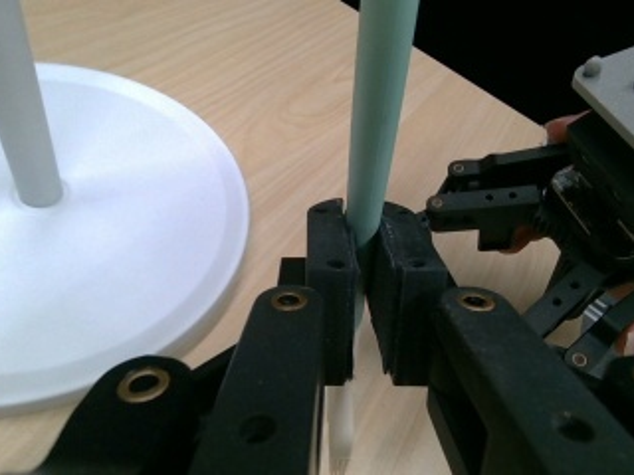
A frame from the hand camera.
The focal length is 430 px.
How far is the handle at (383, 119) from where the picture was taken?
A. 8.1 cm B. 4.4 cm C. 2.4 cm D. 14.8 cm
A
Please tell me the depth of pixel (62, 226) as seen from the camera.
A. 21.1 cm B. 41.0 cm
A
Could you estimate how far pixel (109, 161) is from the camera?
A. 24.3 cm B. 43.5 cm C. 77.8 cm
A
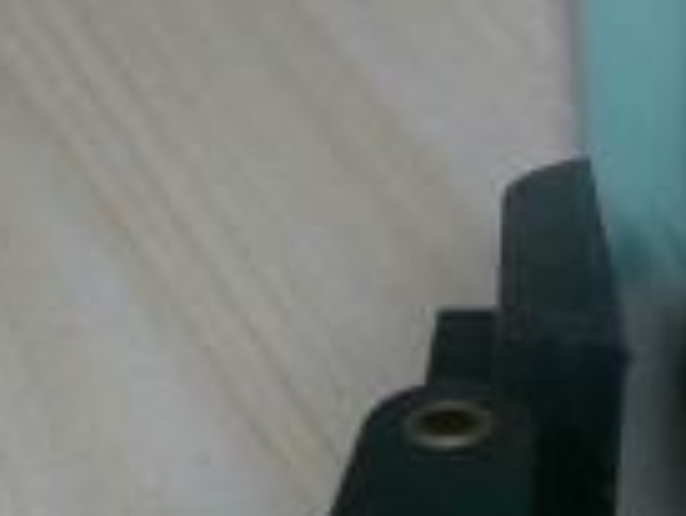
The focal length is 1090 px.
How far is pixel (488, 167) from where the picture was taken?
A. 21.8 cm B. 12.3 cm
B
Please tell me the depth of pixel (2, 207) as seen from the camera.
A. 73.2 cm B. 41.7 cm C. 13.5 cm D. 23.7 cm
C
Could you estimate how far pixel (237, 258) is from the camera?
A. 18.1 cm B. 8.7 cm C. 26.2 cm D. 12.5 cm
D
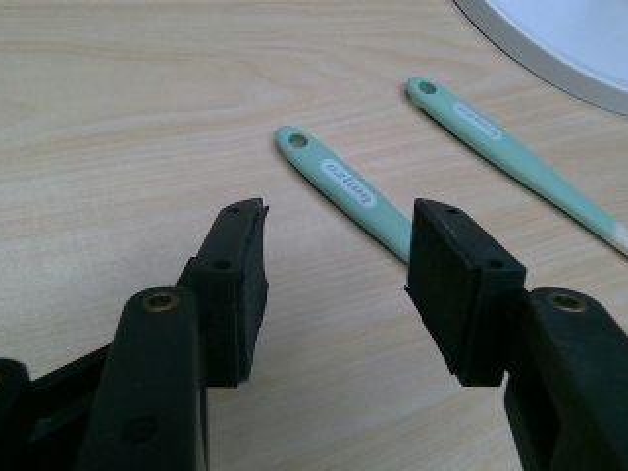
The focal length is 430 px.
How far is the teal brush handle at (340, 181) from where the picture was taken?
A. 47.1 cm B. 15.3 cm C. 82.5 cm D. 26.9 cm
B
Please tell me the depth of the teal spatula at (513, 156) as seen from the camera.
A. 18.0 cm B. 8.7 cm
A
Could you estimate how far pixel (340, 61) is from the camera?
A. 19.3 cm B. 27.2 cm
A
